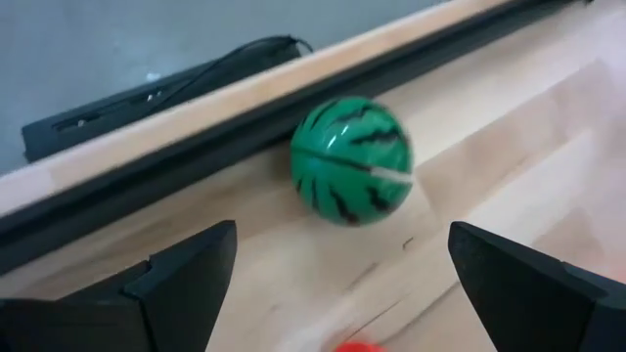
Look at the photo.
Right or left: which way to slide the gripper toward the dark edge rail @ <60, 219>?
Left for the dark edge rail @ <60, 219>.
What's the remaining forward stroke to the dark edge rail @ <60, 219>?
2.6 cm or so.
